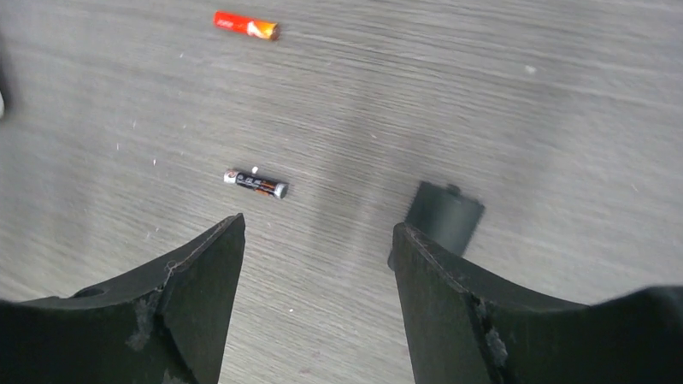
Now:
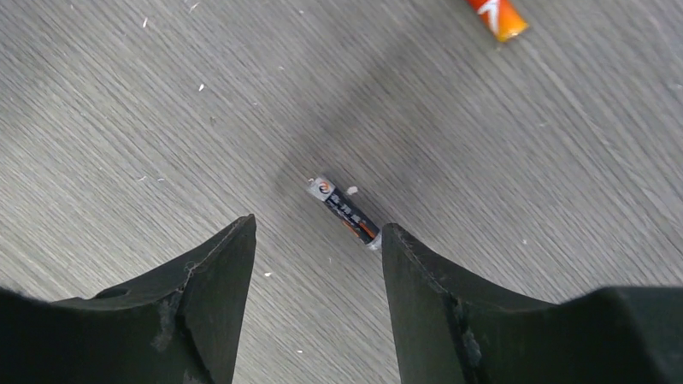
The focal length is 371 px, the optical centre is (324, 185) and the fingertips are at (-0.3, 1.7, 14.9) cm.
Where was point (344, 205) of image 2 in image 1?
[247, 178]
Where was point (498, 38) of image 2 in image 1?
[267, 37]
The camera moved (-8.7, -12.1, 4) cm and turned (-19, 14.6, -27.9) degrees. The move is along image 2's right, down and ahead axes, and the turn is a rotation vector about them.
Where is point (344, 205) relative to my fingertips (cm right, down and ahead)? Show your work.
Same point in image 1: (247, 178)
Lens distortion: small
Without the rotation = (247, 178) rotated by (19, -14.6, 27.9) degrees = (180, -22)
Parallax in y = -22 − 205 = -227 px
Pixels from centre = -22 − 185 = -207 px
Depth = (focal length × move down − pixels from centre × move ahead) ÷ parallax = (371 × (-12.1) − (-207) × 4) ÷ (-227) = (-4489.1 − (-828)) ÷ (-227) = -3661.1 ÷ (-227) = 16.1 cm
Right of the camera = (x − centre x) × depth ÷ focal length = (344 − 324) × 16.1 ÷ 371 = 0.9 cm
Down from the camera = (y − centre y) × depth ÷ focal length = (205 − 185) × 16.1 ÷ 371 = 0.9 cm
From the fingertips = (right, down, depth) − fingertips = (0.9, 0.9, 16.1) − (-0.3, 1.7, 14.9) = (1.2, -0.8, 1.2) cm
Between the fingers? maybe
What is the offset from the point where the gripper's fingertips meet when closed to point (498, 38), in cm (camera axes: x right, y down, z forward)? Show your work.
Same point in image 1: (267, 37)
Lens distortion: small
Without the rotation = (267, 37) rotated by (19, -14.6, 27.9) degrees = (279, -185)
Parallax in y = -185 − 38 = -223 px
Pixels from centre = -185 − 185 = -370 px
Depth = (focal length × move down − pixels from centre × move ahead) ÷ parallax = (371 × (-12.1) − (-370) × 4) ÷ (-223) = (-4489.1 − (-1480)) ÷ (-223) = -3009.1 ÷ (-223) = 13.5 cm
Right of the camera = (x − centre x) × depth ÷ focal length = (498 − 324) × 13.5 ÷ 371 = 6.3 cm
Down from the camera = (y − centre y) × depth ÷ focal length = (38 − 185) × 13.5 ÷ 371 = -5.3 cm
From the fingertips = (right, down, depth) − fingertips = (6.3, -5.3, 13.5) − (-0.3, 1.7, 14.9) = (6.6, -7.0, -1.4) cm
Between the fingers? no
